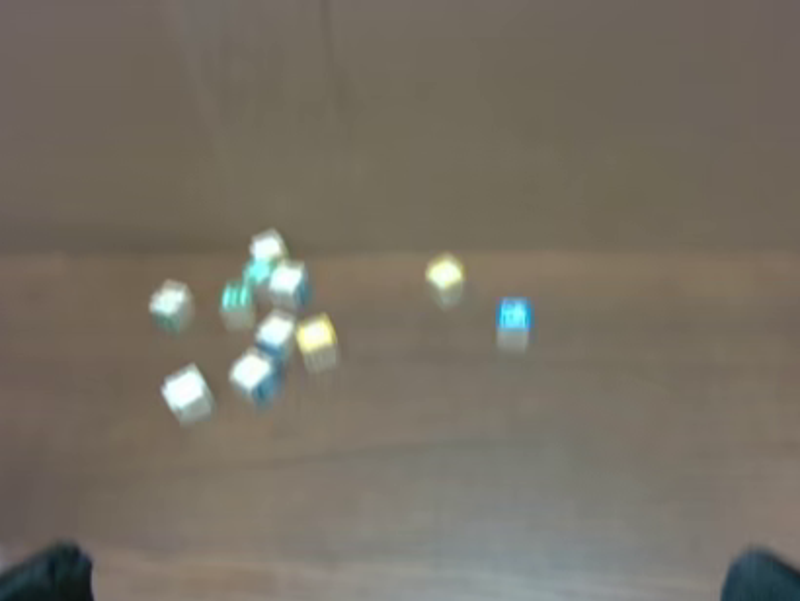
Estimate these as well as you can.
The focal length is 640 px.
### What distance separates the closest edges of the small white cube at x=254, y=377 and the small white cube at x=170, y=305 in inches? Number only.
4.6

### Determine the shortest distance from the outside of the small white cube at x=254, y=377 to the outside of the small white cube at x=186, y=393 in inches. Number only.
0.8

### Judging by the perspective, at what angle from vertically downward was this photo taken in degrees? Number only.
47

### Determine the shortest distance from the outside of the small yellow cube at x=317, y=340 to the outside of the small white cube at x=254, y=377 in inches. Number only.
1.0

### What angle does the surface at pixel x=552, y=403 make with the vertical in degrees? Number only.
90

